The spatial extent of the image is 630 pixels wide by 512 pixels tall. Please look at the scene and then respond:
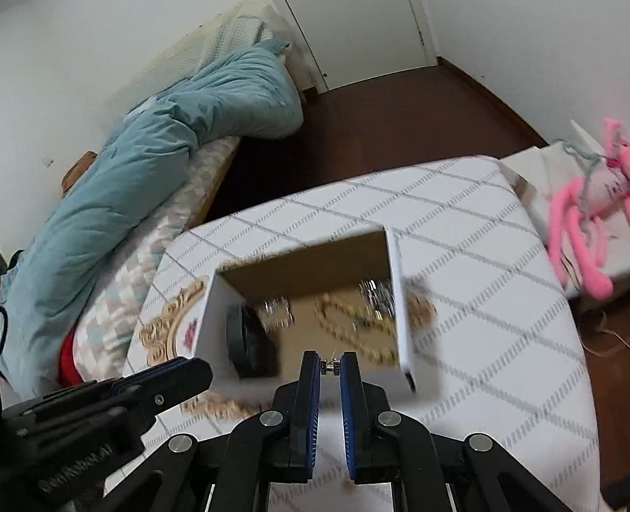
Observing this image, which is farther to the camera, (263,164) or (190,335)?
(263,164)

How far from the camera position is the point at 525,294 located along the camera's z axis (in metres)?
0.221

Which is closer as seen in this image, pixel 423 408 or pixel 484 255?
pixel 423 408

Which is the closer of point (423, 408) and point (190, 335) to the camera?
point (423, 408)

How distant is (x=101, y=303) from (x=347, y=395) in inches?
21.65

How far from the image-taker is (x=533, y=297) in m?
0.214

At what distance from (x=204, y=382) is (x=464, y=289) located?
232 mm

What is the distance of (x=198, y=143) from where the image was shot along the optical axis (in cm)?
77.5

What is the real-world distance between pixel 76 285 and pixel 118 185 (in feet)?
0.714

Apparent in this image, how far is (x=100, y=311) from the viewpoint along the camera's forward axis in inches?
17.16

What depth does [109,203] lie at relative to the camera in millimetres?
486

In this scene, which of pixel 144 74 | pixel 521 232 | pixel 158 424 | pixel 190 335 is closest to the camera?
pixel 521 232

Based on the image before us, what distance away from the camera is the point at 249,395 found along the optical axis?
232 mm

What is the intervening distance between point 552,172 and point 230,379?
833 millimetres

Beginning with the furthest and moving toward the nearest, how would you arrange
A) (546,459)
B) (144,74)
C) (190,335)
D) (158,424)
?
(144,74) > (190,335) > (158,424) > (546,459)

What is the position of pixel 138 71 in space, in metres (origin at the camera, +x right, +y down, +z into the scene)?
(-1.403, -1.499, 1.696)

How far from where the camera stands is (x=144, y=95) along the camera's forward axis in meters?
1.843

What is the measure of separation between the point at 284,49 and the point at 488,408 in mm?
2007

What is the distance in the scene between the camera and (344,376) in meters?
0.098

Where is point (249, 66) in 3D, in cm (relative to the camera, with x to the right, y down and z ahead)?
(-32.1, -91.1, 118.1)

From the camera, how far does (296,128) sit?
1.409m

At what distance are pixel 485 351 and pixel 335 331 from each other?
5.48 inches

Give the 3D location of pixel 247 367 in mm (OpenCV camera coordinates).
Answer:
(-62, 100, 248)
